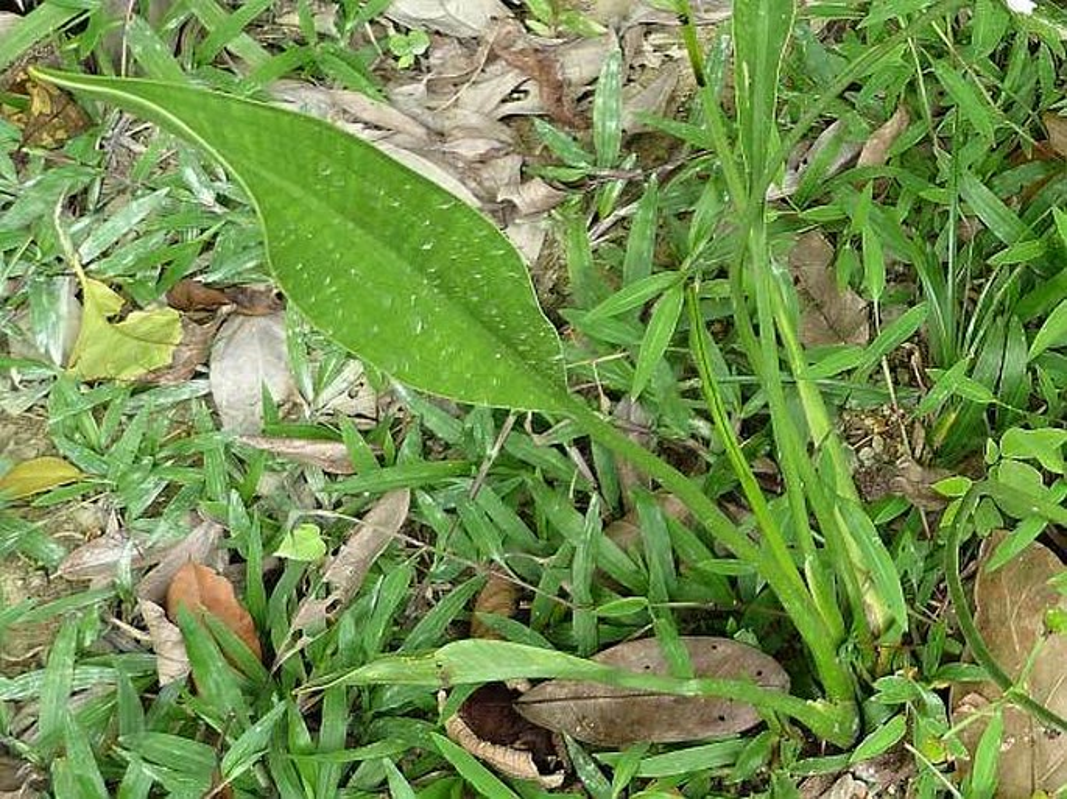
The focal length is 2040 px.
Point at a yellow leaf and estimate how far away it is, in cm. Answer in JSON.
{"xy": [120, 337], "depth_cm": 90.8}
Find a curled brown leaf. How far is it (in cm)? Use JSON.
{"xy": [212, 601], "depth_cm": 87.4}
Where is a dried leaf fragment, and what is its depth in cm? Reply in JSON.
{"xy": [653, 709], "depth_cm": 82.5}
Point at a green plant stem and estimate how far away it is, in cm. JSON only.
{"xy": [739, 545], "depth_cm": 74.3}
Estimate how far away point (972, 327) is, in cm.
86.5
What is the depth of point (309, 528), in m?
0.875
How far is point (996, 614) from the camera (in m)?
0.831
